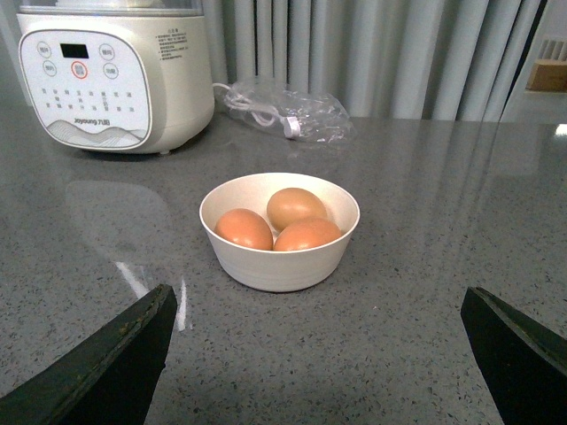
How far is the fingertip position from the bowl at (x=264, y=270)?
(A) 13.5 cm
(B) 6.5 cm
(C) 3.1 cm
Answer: (A)
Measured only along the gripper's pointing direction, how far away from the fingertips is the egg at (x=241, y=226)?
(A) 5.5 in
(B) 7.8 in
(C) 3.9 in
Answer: (A)
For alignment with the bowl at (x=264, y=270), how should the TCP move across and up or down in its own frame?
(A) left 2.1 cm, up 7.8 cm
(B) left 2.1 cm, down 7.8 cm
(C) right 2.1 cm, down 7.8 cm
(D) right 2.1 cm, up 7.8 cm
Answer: (B)
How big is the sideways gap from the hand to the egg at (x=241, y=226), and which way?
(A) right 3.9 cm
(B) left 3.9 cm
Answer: (B)
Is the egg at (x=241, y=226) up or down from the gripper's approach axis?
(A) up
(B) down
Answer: (B)
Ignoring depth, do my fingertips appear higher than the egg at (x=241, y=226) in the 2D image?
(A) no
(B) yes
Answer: (A)
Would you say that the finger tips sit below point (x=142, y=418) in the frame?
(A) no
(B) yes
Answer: (A)
